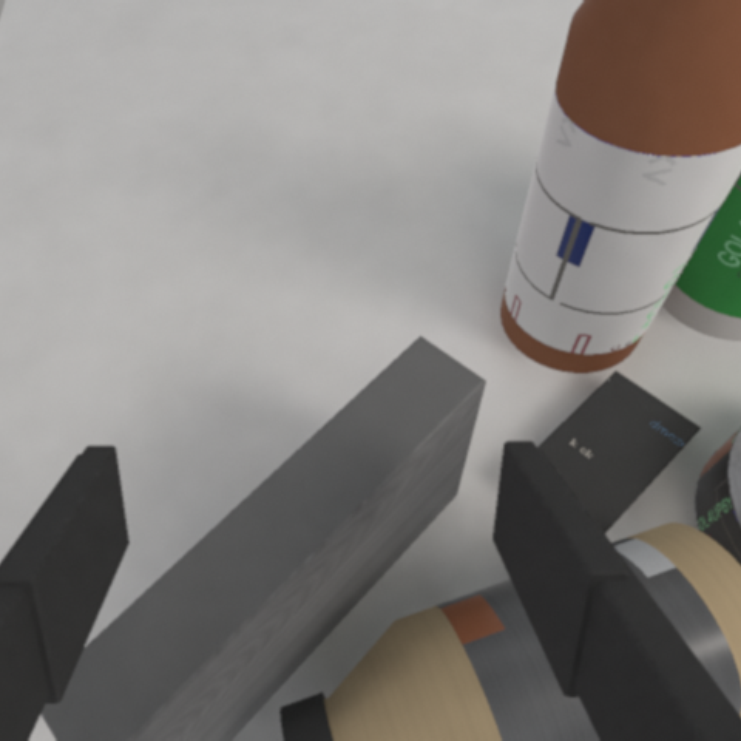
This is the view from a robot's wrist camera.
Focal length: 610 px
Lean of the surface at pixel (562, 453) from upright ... 90 degrees
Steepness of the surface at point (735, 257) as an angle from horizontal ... 90 degrees
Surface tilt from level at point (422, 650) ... 31 degrees
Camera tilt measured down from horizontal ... 57 degrees
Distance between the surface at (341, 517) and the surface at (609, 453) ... 0.13 m
